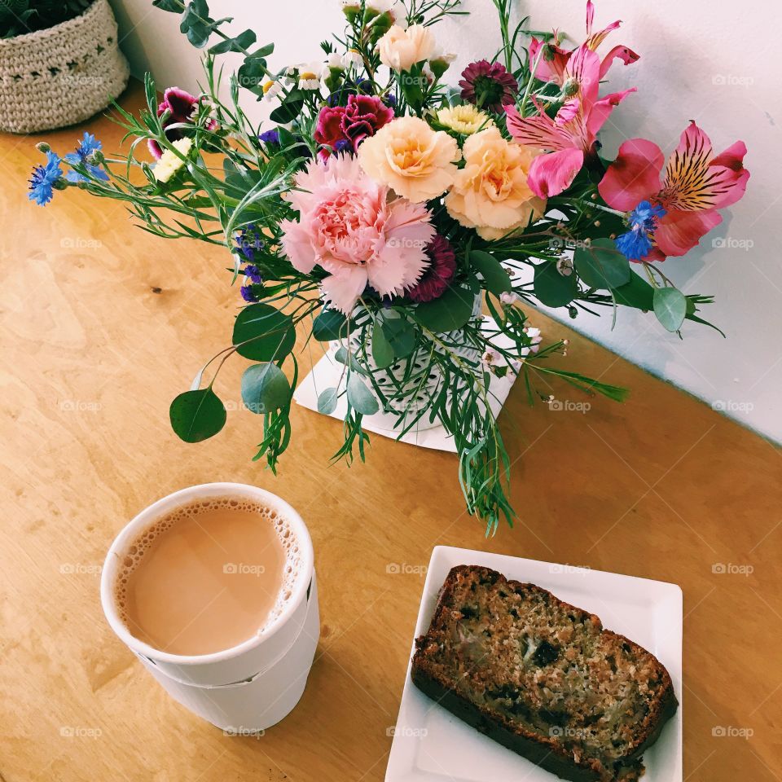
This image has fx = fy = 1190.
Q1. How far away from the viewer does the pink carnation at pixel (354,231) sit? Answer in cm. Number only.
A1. 52.2

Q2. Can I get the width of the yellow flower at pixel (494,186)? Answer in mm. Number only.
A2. 50

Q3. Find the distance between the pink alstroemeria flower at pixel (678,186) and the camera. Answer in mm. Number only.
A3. 546

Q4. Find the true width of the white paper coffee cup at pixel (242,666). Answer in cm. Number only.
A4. 8.1

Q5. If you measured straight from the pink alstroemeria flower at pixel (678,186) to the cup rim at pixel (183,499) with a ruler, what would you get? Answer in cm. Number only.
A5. 26.9

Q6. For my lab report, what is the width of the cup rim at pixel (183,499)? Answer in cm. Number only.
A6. 9.7

